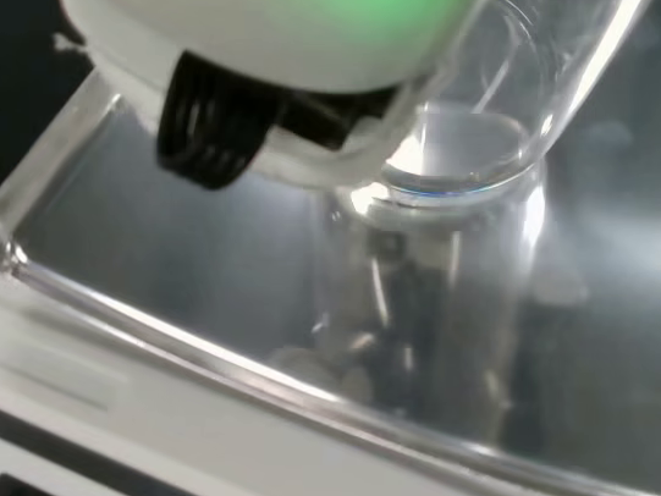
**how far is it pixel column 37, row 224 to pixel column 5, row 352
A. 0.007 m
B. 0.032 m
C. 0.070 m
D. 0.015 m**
B

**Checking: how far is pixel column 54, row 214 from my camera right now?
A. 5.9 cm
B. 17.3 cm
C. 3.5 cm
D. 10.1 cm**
B

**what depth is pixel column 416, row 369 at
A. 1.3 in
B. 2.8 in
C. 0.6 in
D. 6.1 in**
D

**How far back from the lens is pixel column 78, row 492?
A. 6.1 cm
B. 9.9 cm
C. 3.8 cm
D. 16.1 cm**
D

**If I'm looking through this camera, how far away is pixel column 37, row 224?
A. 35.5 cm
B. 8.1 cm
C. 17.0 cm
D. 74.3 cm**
C

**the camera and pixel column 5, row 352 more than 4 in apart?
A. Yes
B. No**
A

